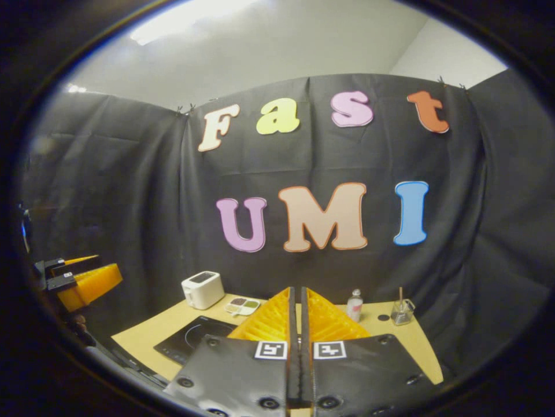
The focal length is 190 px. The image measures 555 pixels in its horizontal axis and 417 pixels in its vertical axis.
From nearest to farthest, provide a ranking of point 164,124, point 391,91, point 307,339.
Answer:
point 307,339 < point 391,91 < point 164,124

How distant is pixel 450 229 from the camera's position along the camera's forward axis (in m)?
0.562

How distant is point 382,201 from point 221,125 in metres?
0.988

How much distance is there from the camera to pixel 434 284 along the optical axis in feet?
1.935

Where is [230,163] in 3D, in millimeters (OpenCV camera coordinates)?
(-250, -265, 930)

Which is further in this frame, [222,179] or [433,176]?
[222,179]

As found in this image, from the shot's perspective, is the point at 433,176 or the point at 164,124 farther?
the point at 164,124

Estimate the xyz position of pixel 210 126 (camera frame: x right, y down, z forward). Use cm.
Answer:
(-43.2, -58.1, 101.5)

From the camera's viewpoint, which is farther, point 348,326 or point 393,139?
point 393,139

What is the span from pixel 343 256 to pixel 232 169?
2.353ft

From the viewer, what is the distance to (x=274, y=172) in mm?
843

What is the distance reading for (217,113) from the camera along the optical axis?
3.323ft

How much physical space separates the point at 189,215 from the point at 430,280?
1.359 metres

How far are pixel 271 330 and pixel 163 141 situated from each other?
4.228ft

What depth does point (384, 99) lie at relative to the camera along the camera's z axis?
0.685 meters

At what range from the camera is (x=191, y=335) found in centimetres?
46.6

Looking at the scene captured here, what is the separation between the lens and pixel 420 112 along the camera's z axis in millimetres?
612

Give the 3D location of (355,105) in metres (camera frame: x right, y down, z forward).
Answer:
(0.372, -0.592, 0.740)

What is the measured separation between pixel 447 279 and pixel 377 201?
61.4 cm

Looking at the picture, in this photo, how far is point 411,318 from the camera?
1.638ft

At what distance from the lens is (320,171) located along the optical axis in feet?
2.550

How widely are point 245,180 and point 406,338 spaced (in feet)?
3.470

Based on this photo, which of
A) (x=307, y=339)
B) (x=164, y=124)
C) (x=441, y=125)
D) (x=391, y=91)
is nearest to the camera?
(x=307, y=339)
